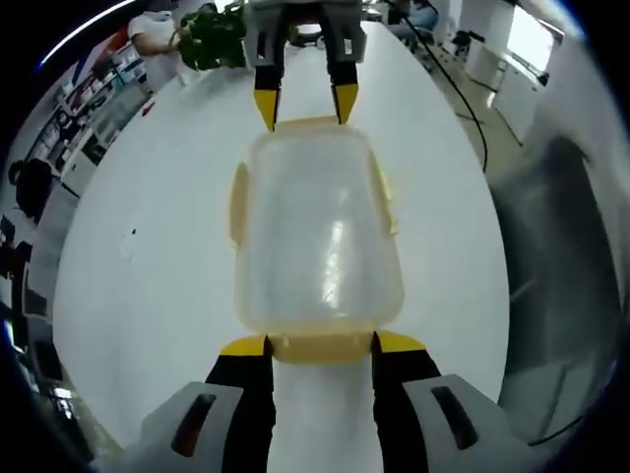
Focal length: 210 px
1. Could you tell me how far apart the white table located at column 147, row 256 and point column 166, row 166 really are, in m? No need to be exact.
0.19 meters
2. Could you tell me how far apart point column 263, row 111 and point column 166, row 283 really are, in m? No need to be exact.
0.24 meters
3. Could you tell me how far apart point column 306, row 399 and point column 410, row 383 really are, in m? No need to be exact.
0.16 meters
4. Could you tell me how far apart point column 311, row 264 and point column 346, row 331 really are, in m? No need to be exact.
0.09 meters
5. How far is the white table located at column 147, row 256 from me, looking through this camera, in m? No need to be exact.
0.24 meters
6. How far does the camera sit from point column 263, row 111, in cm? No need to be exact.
16 centimeters
